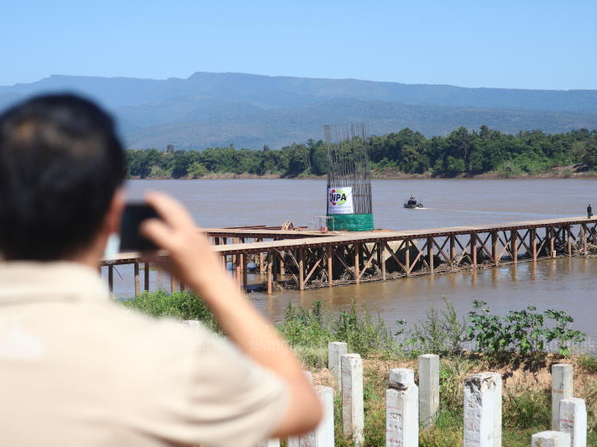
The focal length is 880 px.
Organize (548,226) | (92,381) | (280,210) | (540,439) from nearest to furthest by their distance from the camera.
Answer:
1. (92,381)
2. (540,439)
3. (548,226)
4. (280,210)

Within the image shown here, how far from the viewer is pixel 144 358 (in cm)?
127

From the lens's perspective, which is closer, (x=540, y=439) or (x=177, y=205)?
(x=177, y=205)

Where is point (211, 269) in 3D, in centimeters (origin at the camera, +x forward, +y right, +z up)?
(143, -14, -8)

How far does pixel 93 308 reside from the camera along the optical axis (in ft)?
4.27

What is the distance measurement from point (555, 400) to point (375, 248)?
2456 cm

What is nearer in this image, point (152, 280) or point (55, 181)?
point (55, 181)

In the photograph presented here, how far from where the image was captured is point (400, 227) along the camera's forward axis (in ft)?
160

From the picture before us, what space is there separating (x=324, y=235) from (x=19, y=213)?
30969mm

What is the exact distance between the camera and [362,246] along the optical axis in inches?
1230

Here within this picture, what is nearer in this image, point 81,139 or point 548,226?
point 81,139

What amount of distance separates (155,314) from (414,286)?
62.1 ft

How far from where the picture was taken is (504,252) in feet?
125

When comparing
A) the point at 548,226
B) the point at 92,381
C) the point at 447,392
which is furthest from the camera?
the point at 548,226

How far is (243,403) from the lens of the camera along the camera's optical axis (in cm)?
130

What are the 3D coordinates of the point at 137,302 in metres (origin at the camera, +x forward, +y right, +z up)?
(11.40, -2.10, -1.03)

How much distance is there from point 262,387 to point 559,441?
2803mm

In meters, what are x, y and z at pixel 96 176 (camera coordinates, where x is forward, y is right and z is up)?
(1.31, -0.30, 0.07)

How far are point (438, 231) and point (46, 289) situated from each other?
30.8 m

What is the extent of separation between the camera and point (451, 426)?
22.3 feet

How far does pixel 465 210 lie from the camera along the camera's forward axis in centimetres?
6319

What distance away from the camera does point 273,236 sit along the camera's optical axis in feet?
107

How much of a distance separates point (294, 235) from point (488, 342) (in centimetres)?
2380
